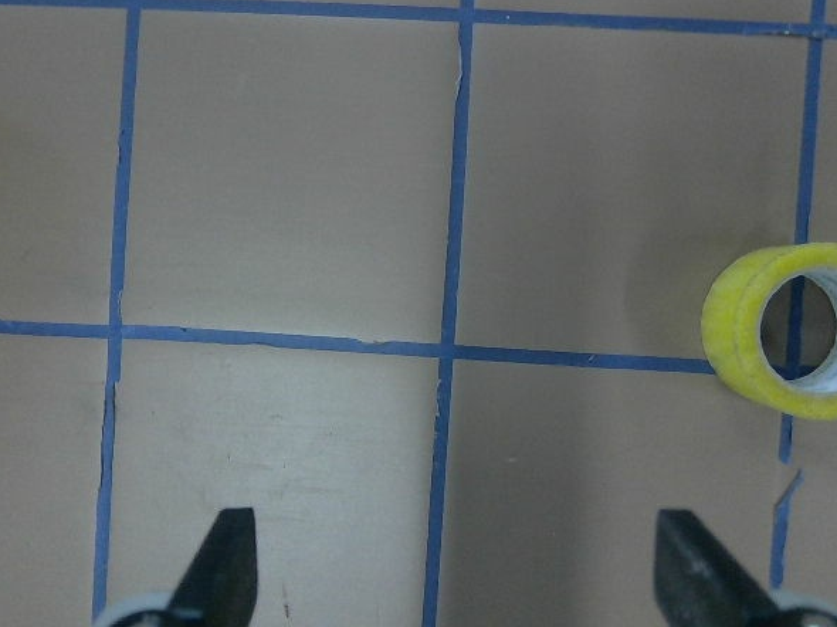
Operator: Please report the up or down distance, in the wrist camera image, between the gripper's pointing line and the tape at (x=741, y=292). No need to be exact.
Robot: Go 3 cm up.
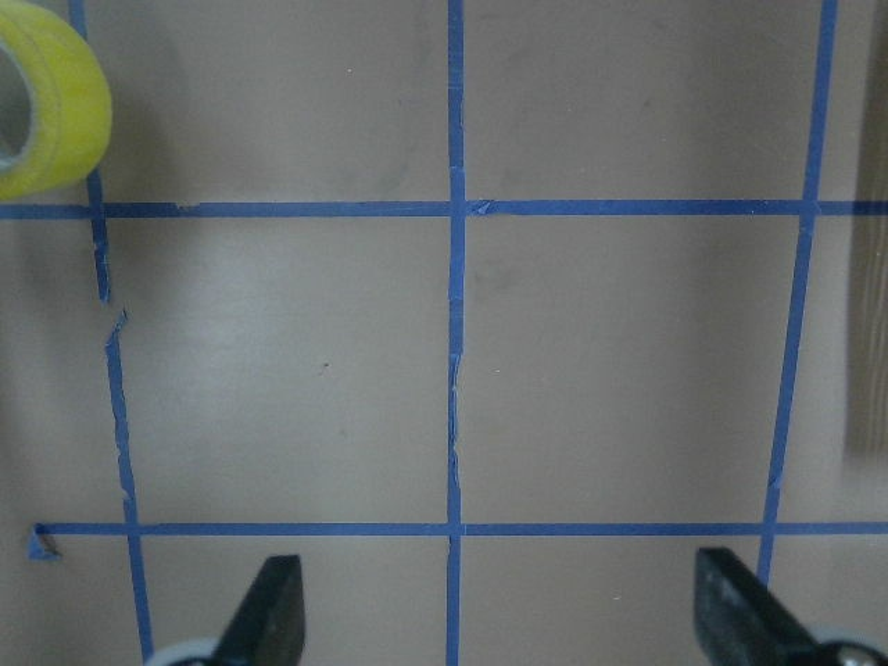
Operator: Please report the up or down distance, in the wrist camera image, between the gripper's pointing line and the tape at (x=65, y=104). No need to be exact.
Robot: Go 17 cm up.
